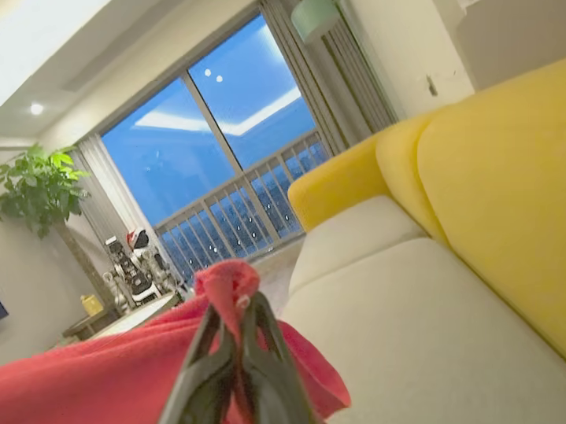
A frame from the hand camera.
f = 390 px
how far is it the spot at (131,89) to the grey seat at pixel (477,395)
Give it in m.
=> 3.34 m.
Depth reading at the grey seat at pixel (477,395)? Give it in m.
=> 0.56 m.
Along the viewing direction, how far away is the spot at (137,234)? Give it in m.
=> 2.97 m.
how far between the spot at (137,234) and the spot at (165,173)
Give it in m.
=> 0.82 m.
